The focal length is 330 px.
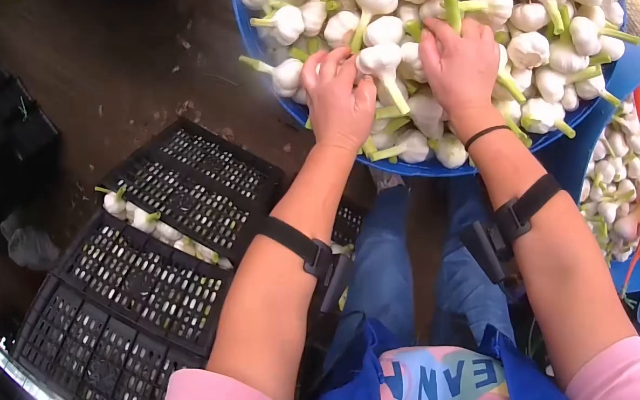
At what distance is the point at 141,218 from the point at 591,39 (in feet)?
3.06

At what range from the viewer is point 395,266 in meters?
0.67

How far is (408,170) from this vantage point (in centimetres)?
48.5

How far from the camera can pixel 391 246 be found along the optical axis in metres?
0.71

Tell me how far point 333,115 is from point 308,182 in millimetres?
85

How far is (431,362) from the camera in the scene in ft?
0.84

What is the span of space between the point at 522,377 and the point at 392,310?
400 mm

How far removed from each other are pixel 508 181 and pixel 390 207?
596 mm

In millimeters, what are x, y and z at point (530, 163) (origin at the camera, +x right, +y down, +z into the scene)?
(199, -35, 268)

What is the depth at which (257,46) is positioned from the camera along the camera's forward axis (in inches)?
17.51

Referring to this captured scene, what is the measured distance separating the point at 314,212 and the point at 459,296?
1.402 ft

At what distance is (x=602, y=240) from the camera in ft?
1.81

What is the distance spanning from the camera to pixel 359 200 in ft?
3.84

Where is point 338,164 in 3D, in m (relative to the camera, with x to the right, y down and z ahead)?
(0.020, -0.039, 0.358)

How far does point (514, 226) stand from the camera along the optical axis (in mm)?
258

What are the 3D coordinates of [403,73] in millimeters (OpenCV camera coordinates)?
(101, -158, 380)

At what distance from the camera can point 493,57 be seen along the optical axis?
0.31 m

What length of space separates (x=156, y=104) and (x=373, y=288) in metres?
1.02
